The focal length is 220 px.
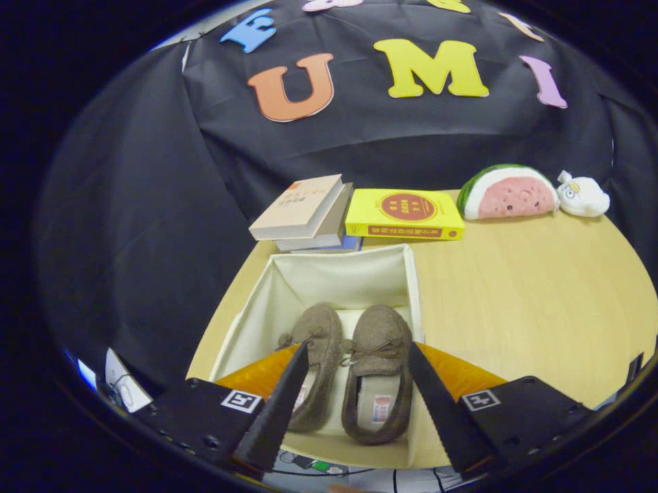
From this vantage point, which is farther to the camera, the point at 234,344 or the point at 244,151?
the point at 244,151

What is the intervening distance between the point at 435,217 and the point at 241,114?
2.804ft

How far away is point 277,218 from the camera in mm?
509

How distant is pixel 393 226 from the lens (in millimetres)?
452

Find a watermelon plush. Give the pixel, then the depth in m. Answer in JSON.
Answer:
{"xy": [508, 193], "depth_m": 0.384}

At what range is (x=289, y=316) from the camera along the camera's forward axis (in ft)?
1.069

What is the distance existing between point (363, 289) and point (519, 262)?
0.338 metres

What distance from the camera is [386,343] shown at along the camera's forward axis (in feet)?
0.793

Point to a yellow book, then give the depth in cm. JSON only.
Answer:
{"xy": [405, 214], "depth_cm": 46.8}

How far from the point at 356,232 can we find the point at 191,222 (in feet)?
2.313

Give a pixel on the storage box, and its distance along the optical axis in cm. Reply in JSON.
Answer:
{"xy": [332, 277], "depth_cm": 29.6}

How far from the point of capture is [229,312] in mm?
443

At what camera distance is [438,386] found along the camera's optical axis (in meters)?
0.072

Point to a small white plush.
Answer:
[582, 195]

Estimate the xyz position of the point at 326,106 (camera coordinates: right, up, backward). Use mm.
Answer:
(-34, 566, -633)

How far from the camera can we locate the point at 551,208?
0.360 meters

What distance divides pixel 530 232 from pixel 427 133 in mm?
503

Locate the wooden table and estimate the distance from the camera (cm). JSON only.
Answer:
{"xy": [524, 287], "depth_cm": 28.1}

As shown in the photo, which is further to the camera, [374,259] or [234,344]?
[374,259]

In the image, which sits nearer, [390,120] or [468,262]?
[468,262]

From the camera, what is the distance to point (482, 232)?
42.7cm

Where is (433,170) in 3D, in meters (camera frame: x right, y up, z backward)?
(0.369, 0.325, -0.698)
